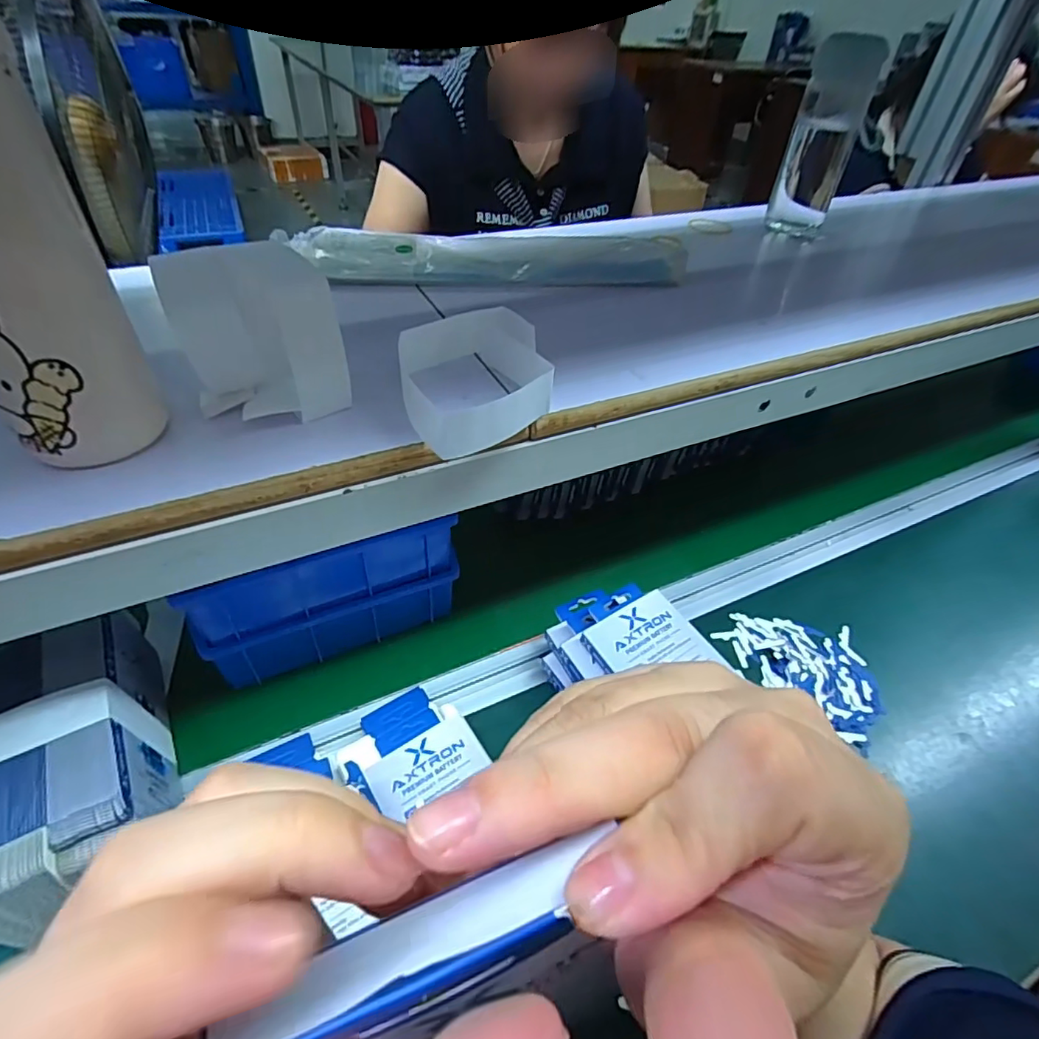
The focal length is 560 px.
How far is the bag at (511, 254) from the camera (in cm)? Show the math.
Edges: (295, 251), (687, 262)
Real span ≈ 33.3 cm
Span in the image = √((687 - 295)² + (262 - 251)²) = 392 px
Depth = focal length × real span / span in the image = 560 × 33.3 / 392 = 47.6 cm
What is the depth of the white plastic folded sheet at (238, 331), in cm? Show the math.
Edges: (151, 259), (351, 404)
Real span ≈ 12.5 cm
Span in the image = √((351 - 151)² + (404 - 259)²) = 247 px
Depth = focal length × real span / span in the image = 560 × 12.5 / 247 = 28.3 cm
